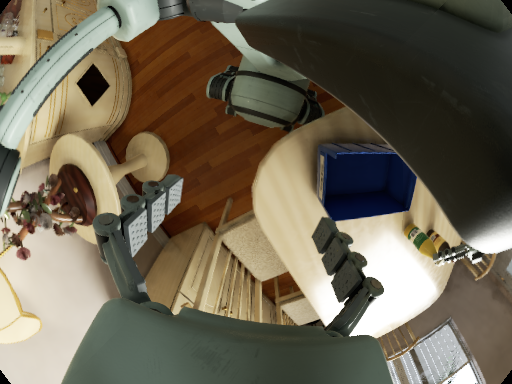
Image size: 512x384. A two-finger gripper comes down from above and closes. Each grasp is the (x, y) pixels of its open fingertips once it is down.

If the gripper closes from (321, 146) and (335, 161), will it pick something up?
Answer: Yes

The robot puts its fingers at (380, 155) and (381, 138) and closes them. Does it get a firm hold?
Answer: No

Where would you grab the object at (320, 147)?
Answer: [[313, 159], [329, 162]]

